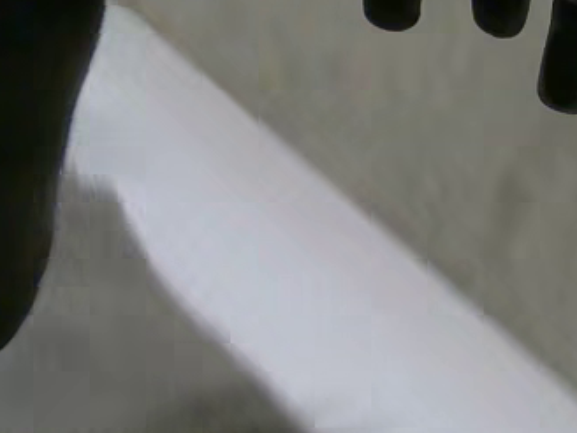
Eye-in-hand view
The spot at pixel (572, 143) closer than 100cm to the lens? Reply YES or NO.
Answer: YES
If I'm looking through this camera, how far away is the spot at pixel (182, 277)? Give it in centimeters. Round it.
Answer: About 46cm.
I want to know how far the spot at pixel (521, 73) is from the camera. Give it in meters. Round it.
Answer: Depth: 0.63m.
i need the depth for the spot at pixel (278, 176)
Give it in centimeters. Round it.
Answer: The spot at pixel (278, 176) sits about 68cm away.
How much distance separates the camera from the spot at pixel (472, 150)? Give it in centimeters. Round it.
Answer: 66cm or so.
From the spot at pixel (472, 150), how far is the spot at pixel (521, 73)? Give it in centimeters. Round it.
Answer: 8cm or so.
